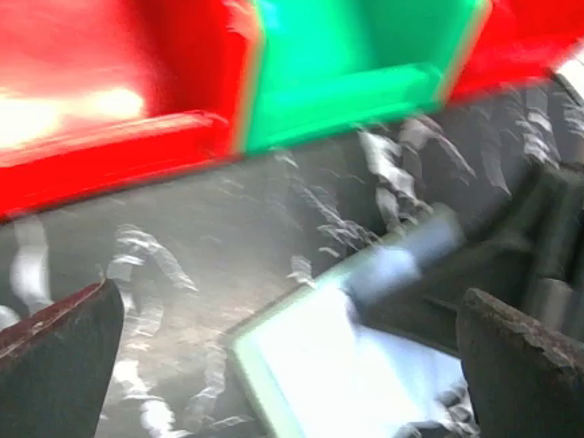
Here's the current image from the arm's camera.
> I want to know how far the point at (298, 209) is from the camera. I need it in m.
about 0.310 m
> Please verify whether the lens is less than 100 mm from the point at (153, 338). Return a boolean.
false
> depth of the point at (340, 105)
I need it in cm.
about 27.7 cm
